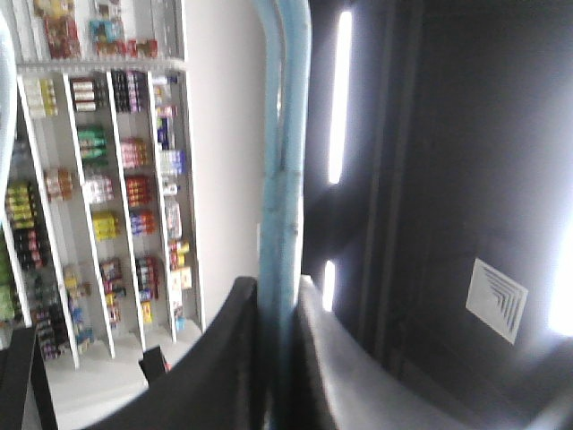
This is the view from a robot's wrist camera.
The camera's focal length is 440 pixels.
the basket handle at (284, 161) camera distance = 0.112 metres
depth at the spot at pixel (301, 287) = 0.110 metres
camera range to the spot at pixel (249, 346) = 0.084 metres
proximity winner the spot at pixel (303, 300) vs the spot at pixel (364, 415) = the spot at pixel (364, 415)
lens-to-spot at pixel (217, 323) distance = 0.091 metres
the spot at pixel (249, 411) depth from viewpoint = 0.073 metres
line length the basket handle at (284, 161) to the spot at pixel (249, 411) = 0.059 metres
